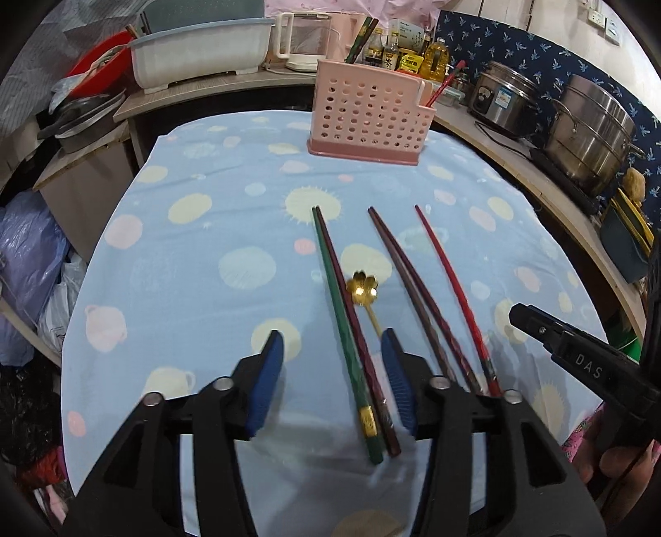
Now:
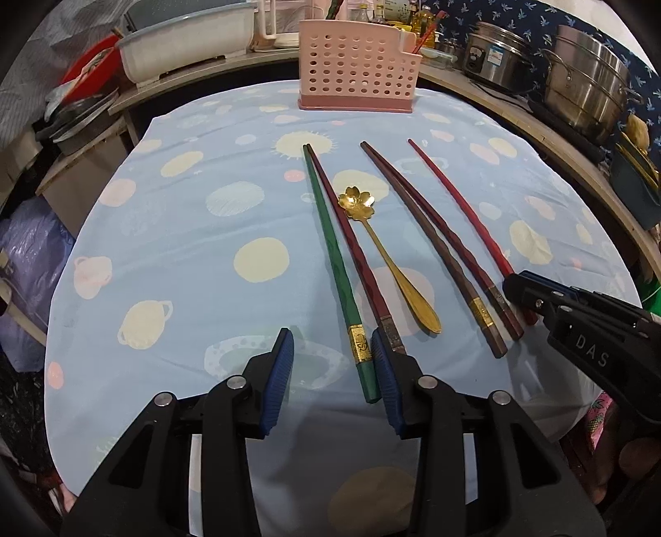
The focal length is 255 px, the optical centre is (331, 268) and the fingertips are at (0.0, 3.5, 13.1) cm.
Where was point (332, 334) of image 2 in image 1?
[340, 413]
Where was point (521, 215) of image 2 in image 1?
[508, 291]
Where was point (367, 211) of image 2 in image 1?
[371, 298]
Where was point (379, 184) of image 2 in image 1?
[383, 263]
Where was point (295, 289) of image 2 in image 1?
[309, 373]
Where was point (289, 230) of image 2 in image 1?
[301, 313]
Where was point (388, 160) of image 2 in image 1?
[393, 233]
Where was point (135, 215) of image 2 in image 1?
[144, 266]
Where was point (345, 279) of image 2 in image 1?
[356, 367]
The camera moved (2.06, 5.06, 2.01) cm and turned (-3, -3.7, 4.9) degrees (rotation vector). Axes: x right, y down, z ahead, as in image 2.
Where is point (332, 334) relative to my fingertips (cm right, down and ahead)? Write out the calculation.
Same point in image 1: (340, 413)
Lens distortion: too large to triangulate
Depth by eye ≈ 12.9 cm
Right of the camera = (x − centre x) × depth ÷ focal length = (332 − 331) × 12.9 ÷ 255 = 0.1 cm
Down from the camera = (y − centre y) × depth ÷ focal length = (334 − 268) × 12.9 ÷ 255 = 3.3 cm
Offset = (right, down, depth) − fingertips = (0.1, 3.3, 12.9) − (0.0, 3.5, 13.1) = (0.1, -0.2, -0.2) cm
Between the fingers? yes
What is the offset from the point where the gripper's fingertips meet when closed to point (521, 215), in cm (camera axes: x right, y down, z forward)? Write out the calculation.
Same point in image 1: (508, 291)
Lens distortion: too large to triangulate
Depth by eye ≈ 20.2 cm
Right of the camera ≈ 19.4 cm
Down from the camera ≈ -5.4 cm
Offset = (right, down, depth) − fingertips = (19.4, -5.4, 20.2) − (0.0, 3.5, 13.1) = (19.4, -8.9, 7.1) cm
Between the fingers? no
